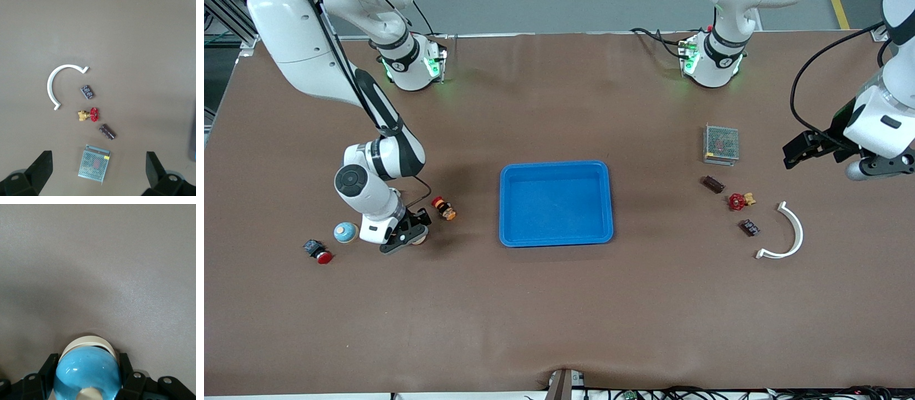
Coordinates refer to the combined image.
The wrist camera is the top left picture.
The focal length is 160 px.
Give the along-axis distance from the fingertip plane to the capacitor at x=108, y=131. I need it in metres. Approx. 0.420 metres.
